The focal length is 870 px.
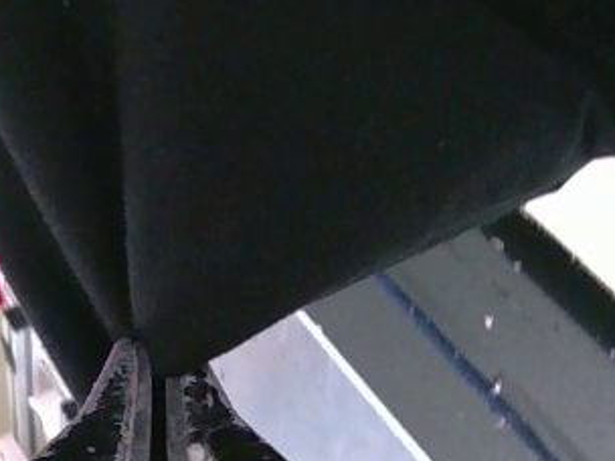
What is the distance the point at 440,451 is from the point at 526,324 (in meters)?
0.09

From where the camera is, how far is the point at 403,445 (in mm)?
414

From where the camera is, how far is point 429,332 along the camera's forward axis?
0.37 meters

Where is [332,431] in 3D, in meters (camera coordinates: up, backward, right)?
(-0.105, -0.460, 0.011)

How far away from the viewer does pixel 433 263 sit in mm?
356

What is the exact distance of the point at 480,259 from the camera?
13.21 inches

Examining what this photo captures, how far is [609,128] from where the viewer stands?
0.24m

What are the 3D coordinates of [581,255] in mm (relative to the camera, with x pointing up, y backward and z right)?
(-8, -300, 87)

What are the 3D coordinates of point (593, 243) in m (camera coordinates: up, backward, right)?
(-0.004, -0.295, 0.089)

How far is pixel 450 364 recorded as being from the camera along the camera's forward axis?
0.37 metres

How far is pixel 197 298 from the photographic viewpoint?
0.15 meters

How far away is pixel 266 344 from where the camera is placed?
0.49 m

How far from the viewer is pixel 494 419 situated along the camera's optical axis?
0.36 metres
